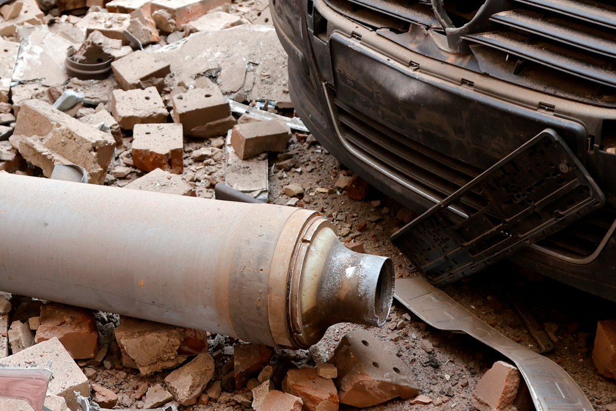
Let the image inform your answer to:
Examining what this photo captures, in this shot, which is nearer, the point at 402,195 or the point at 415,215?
the point at 402,195

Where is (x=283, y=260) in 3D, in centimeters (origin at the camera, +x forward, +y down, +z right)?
(243, 15, -7)

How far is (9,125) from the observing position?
3.75 meters

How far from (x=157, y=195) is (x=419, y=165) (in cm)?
81

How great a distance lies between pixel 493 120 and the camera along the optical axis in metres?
2.27

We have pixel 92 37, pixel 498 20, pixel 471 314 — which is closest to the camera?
pixel 498 20

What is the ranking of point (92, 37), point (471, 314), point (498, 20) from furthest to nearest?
point (92, 37), point (471, 314), point (498, 20)

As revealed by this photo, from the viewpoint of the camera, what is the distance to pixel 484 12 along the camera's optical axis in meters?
2.29

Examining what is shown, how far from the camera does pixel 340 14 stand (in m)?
2.65

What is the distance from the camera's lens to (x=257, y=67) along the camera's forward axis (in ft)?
13.4

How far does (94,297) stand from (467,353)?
1.14m

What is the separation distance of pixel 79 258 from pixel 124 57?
1.74m

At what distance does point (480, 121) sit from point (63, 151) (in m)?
1.72

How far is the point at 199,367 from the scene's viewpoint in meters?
2.66

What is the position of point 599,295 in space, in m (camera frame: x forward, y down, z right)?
(2.36, 0.22, 0.75)

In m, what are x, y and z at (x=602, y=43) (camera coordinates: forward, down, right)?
(2.14, -0.39, 0.71)

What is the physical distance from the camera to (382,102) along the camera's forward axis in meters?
2.53

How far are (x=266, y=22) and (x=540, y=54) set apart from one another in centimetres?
253

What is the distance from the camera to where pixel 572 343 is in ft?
8.86

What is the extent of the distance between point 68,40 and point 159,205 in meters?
2.11

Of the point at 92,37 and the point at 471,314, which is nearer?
the point at 471,314

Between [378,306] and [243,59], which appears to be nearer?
[378,306]

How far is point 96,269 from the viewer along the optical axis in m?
2.58
